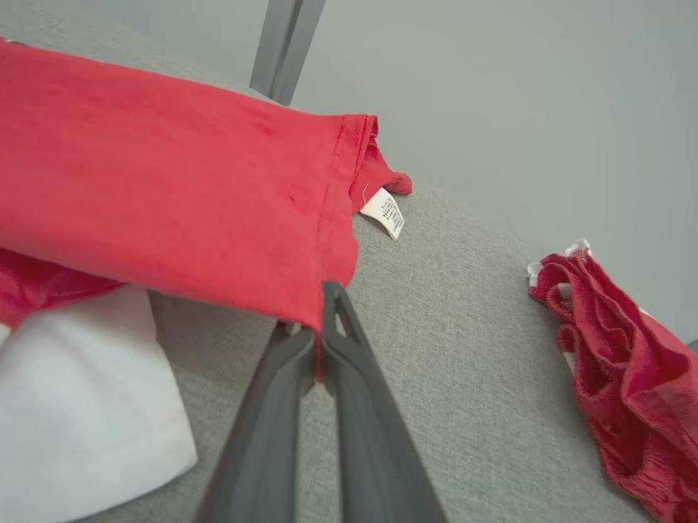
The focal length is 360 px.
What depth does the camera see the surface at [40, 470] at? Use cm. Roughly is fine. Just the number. 9
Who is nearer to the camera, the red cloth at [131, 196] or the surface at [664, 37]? red cloth at [131, 196]
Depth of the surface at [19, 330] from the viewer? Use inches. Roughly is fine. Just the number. 4
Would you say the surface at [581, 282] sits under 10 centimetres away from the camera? No.
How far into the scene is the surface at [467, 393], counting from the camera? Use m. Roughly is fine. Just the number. 0.18
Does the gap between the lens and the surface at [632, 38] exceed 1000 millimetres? No.
